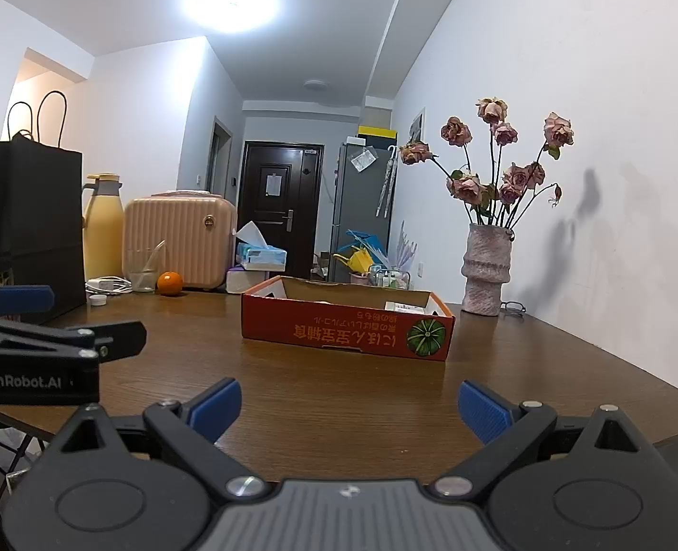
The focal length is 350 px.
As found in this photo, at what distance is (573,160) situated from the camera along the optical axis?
2.555 feet

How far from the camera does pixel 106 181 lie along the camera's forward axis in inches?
32.72

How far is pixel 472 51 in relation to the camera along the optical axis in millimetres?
1486

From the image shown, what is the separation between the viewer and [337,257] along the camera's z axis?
10.676 feet

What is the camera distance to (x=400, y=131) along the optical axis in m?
3.242

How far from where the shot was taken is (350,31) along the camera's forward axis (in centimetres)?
262.1

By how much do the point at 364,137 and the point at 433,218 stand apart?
5.793 ft

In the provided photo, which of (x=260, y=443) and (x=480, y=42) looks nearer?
(x=260, y=443)

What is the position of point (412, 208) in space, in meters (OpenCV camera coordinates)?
(0.560, -0.518, 2.655)

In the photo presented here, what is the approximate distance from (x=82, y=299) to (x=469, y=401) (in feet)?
2.546

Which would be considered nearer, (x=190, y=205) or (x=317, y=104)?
(x=190, y=205)

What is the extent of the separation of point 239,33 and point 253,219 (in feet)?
9.268

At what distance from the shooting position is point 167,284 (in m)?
0.768

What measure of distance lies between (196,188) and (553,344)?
349.1cm

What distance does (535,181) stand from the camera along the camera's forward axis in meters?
0.774

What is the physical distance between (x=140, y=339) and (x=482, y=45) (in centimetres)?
184.6

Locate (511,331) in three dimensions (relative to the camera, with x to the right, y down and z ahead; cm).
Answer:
(38.8, 12.2, 72.5)

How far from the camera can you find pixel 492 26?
4.010 feet

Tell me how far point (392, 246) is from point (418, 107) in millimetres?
1274

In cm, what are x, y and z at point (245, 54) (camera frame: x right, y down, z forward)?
(-100.4, -236.1, 314.6)

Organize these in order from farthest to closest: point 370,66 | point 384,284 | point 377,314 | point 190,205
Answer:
point 370,66
point 384,284
point 190,205
point 377,314

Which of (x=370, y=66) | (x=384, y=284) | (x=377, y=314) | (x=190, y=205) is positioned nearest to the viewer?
(x=377, y=314)

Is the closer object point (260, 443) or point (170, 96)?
point (260, 443)
